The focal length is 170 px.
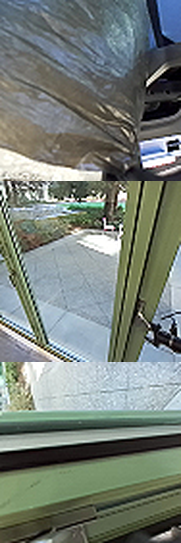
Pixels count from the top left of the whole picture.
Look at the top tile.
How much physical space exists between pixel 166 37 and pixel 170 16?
7.1 cm

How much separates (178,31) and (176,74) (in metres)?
0.31

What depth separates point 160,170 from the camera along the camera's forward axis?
1.472 feet

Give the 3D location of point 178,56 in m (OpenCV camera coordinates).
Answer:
(0.121, -0.047, 0.245)

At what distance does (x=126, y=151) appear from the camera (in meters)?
0.13

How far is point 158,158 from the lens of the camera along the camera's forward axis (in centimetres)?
43.5

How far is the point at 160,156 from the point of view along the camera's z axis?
0.44 meters

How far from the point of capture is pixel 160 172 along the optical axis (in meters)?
0.45

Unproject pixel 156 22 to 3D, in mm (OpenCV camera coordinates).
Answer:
(194, -201, 519)

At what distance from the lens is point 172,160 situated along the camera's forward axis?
1.505ft

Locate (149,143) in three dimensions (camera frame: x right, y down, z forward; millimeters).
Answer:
(151, 137, 457)

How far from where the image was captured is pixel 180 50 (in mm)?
241

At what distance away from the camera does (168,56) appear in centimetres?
26.0

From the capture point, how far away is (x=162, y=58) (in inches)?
10.59
